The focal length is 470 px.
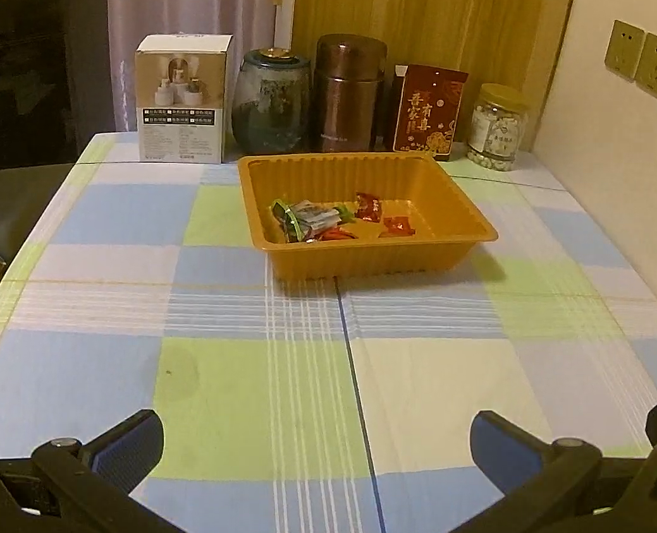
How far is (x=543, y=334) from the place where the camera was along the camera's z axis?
1.615 ft

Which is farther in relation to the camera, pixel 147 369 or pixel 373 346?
pixel 373 346

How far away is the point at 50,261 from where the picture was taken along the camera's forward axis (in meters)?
0.50

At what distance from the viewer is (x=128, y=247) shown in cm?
53.2

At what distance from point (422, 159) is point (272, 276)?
29.3cm

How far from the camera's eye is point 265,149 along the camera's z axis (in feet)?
2.41

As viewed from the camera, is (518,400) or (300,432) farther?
(518,400)

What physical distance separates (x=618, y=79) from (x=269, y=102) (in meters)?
0.58

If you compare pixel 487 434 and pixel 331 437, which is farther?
pixel 331 437

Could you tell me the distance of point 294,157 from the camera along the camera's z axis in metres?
0.62

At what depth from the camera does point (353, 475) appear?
1.128ft

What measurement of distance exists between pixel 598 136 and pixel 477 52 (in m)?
0.27

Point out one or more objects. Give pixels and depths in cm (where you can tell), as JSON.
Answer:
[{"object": "orange plastic tray", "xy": [463, 210], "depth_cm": 57.1}, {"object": "red packet", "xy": [427, 111], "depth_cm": 74.8}, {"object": "brown canister", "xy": [348, 92], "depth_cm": 70.6}, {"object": "dark jar", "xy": [270, 99], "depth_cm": 68.7}, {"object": "clear jar", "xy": [497, 128]}, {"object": "white box", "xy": [181, 99], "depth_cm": 64.6}]

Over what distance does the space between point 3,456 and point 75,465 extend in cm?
33.2

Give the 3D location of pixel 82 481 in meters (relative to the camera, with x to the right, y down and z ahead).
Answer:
(-0.045, 0.039, 0.071)

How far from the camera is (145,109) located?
64.8 centimetres

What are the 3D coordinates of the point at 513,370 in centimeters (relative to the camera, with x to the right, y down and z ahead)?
(18.8, 10.3, 44.6)

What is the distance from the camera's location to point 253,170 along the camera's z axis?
2.007 ft
